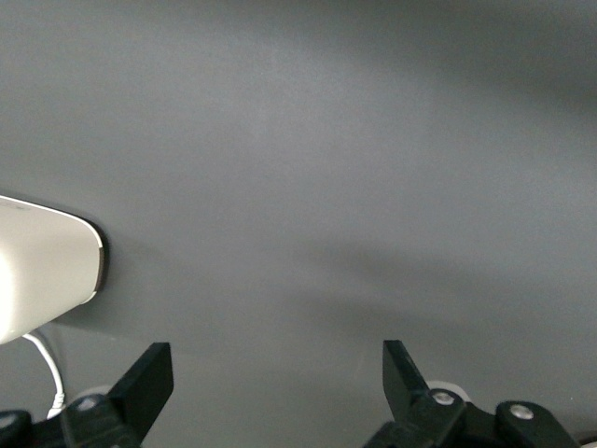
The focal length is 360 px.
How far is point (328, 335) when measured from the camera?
52.8cm

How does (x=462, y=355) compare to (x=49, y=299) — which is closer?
(x=49, y=299)

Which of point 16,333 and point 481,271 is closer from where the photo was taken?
point 16,333

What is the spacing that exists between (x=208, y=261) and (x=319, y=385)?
0.816 feet

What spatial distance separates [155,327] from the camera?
21.69 inches

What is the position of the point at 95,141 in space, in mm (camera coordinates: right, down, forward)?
(-291, -122, 507)

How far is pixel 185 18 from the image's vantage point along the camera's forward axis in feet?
1.530

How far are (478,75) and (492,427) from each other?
45.7 cm

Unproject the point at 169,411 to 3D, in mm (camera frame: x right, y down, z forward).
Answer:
(-212, 294, 576)

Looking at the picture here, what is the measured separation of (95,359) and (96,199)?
25.8cm

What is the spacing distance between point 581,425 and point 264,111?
2.064 ft

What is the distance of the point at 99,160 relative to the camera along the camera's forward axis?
1.676 ft

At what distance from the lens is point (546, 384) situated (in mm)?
511

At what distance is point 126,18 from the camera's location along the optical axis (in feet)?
1.551

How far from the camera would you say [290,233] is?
506 mm

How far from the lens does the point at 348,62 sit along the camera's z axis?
18.04 inches

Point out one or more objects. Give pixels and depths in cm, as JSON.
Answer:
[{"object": "glossy white toaster", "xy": [43, 271], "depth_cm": 41.2}]

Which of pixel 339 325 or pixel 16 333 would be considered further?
pixel 339 325
